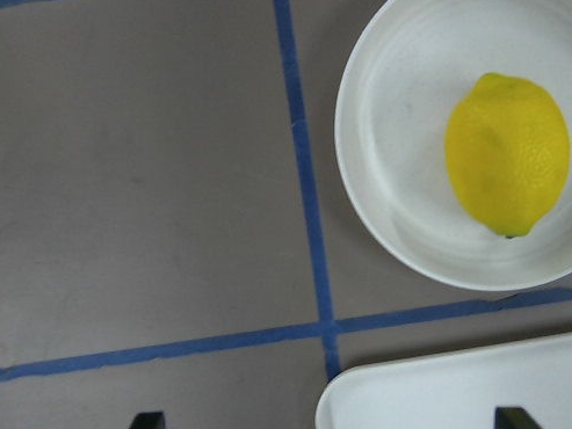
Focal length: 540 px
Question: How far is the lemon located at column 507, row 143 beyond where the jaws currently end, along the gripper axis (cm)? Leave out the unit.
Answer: 13.0

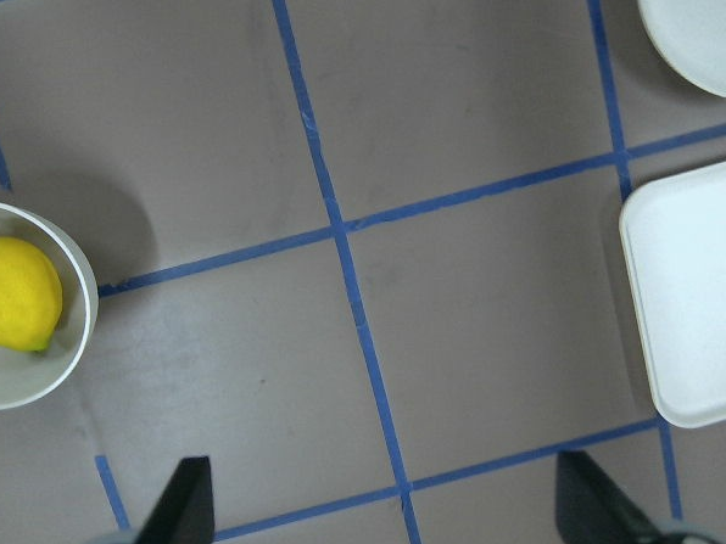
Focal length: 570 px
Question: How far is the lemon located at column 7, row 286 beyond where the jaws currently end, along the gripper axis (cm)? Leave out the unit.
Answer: 25.7

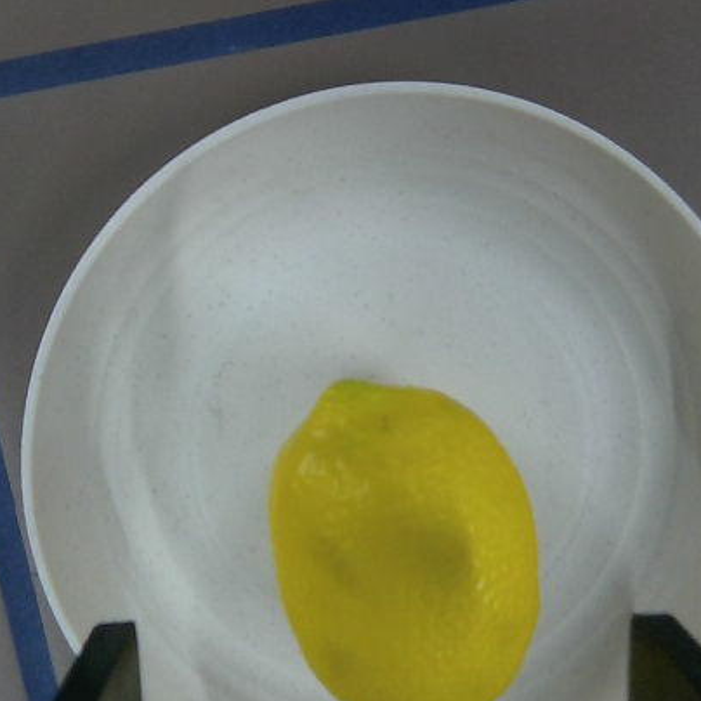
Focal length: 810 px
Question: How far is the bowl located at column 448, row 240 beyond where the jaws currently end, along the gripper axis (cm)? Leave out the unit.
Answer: 7.3

